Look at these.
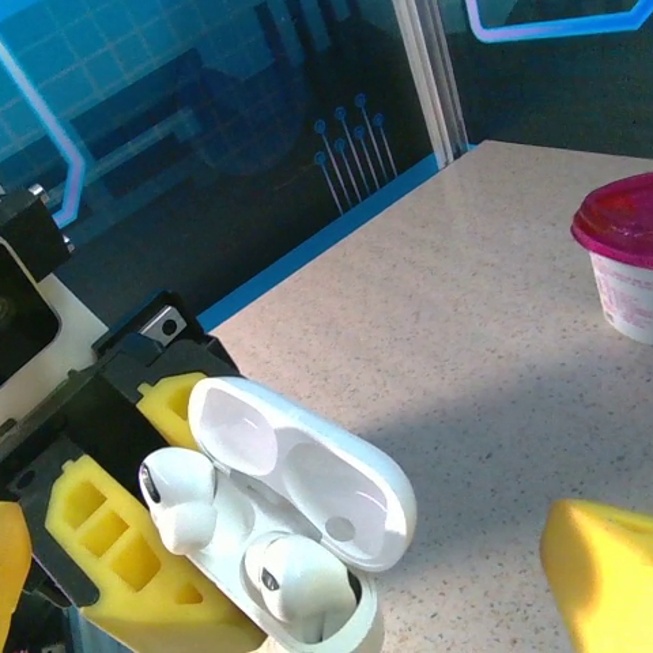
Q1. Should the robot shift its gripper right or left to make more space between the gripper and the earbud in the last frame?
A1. Right

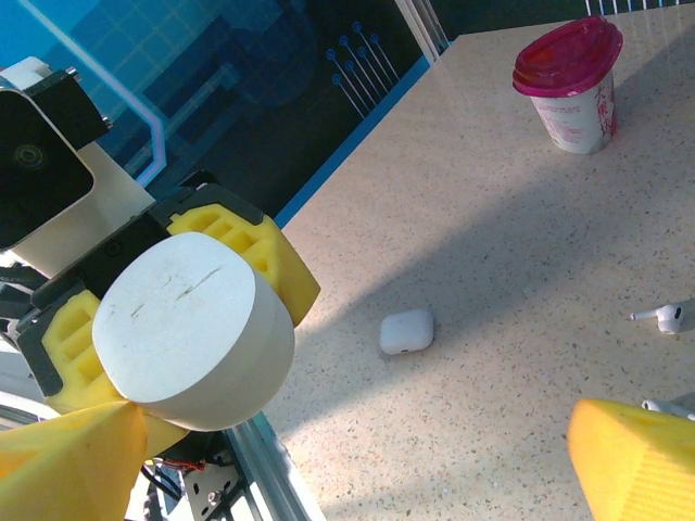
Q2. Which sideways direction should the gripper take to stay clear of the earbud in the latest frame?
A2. Left

